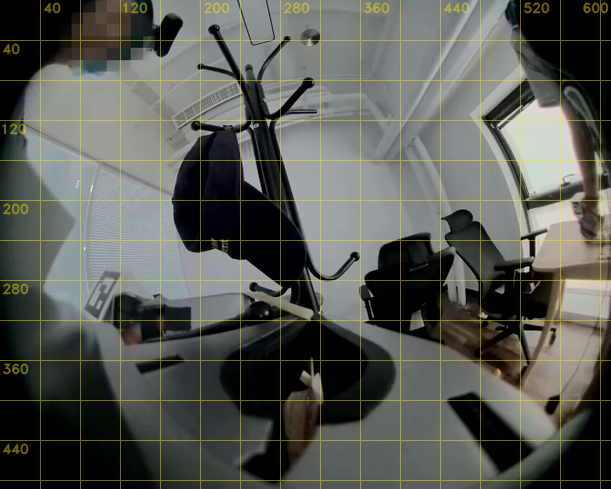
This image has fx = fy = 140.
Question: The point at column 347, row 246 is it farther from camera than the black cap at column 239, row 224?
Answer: yes

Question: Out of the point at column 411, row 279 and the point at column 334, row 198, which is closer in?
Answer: the point at column 411, row 279

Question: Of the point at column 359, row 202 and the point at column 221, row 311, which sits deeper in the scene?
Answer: the point at column 359, row 202

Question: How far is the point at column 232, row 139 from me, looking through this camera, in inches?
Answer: 6.7 in

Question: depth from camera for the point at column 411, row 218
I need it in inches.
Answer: 61.8 in

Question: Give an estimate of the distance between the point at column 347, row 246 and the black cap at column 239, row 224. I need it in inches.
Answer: 60.6 in

